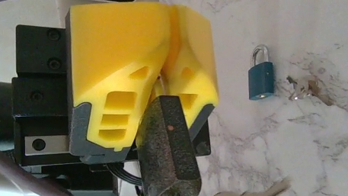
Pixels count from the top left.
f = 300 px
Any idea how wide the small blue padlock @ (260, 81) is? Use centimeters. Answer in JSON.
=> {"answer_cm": 2.1}
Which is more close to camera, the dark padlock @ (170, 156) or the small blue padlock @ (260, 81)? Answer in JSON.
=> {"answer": "dark padlock"}
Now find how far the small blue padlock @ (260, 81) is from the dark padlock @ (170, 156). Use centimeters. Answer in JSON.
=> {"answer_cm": 16.9}
